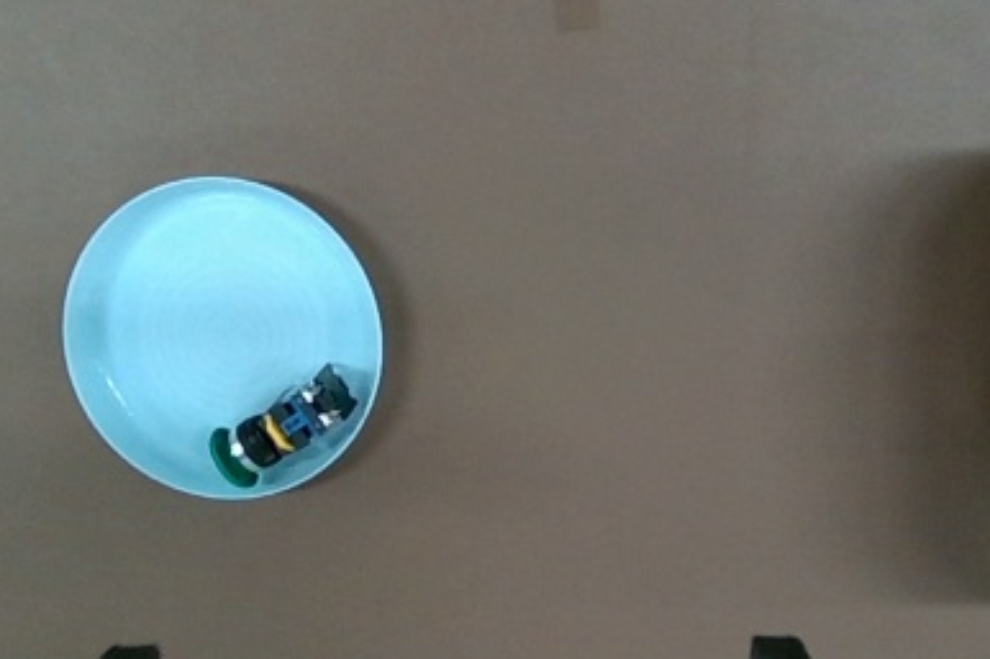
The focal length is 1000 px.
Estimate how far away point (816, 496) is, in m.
0.561
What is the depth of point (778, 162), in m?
0.536
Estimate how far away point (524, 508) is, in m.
0.575
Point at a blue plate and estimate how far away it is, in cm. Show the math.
Location: (214, 293)
Edge pixels: (223, 178), (223, 498)
Size in pixels = 498 − 178 = 320 px
Physical size ≈ 18.2 cm
Depth = focal length × physical size / size in pixels = 1000 × 18.2 / 320 = 56.9 cm
